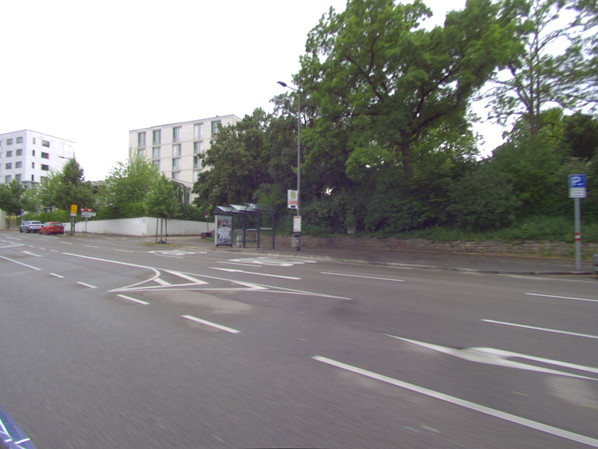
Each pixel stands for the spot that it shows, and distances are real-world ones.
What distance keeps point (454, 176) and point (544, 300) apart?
17372 mm

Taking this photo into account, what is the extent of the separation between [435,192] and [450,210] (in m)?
1.69

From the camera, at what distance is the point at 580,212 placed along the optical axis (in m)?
18.3

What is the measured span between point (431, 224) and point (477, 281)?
13.2 m

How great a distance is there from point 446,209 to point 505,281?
12.3m

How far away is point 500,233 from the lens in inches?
736

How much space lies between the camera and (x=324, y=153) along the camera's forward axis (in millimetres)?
24785

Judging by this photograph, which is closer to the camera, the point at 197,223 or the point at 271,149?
the point at 271,149

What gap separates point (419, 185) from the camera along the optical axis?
21.6 m

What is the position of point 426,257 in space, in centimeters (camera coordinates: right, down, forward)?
(564, 141, 1674)

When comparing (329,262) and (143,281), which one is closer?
(143,281)

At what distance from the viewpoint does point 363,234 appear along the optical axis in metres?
24.5

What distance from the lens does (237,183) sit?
1401 inches

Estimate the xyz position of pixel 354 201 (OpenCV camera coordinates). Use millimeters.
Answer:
(3731, -1509, 25273)

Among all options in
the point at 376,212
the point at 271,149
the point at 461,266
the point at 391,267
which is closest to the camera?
the point at 461,266

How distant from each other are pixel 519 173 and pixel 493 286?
42.0 ft

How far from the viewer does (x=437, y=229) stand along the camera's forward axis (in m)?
21.2

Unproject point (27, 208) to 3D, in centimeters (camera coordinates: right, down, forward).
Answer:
(-5146, -294, 6908)

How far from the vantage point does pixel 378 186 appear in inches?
983

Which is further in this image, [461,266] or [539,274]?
[461,266]

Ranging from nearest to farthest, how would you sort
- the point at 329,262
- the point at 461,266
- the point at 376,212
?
the point at 461,266 → the point at 329,262 → the point at 376,212

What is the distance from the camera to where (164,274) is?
12529mm

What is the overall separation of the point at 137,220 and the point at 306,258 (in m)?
33.8
